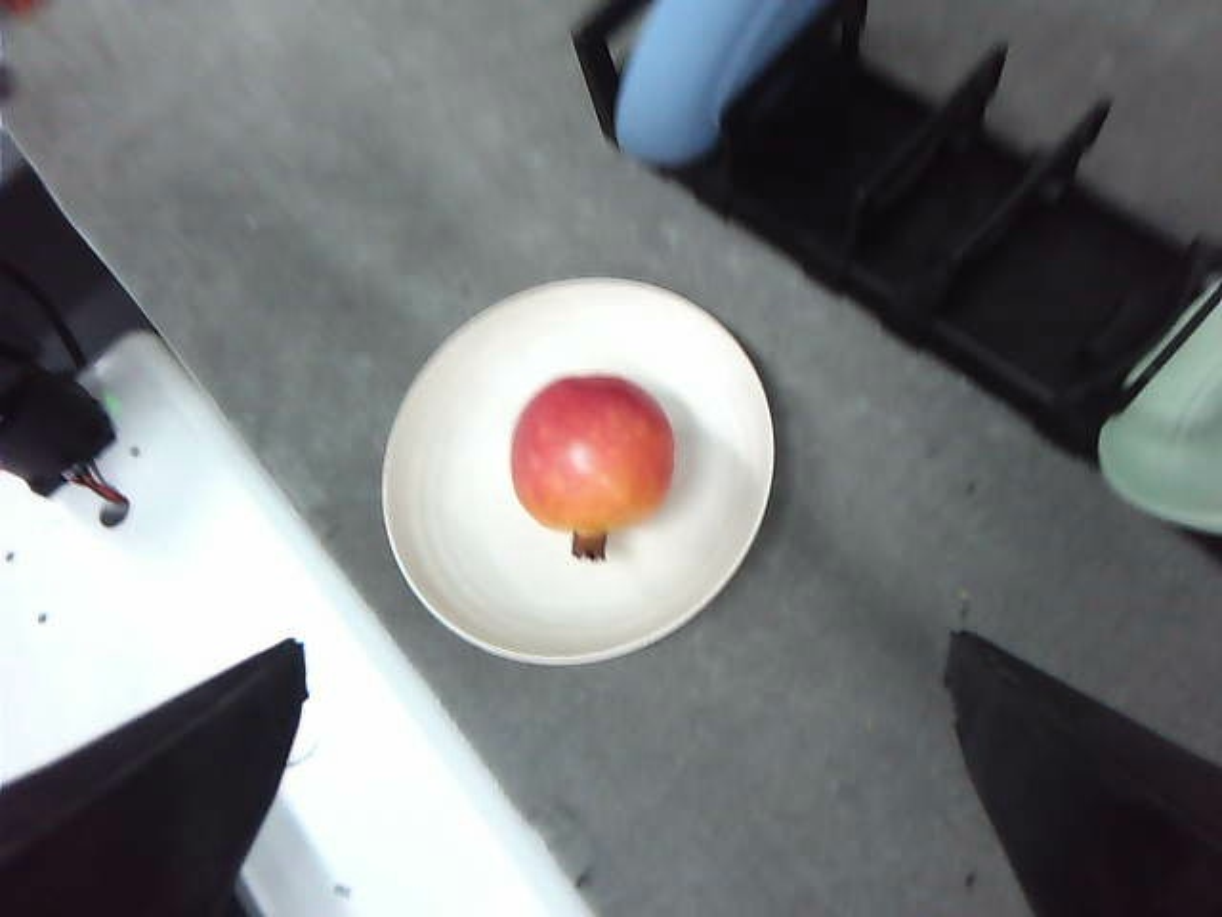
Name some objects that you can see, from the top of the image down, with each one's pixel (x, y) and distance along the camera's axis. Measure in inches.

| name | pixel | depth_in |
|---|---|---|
| black dish rack | [986, 255] | 17.6 |
| white plate | [1161, 453] | 14.4 |
| red pomegranate | [592, 457] | 14.9 |
| white plate | [459, 533] | 17.5 |

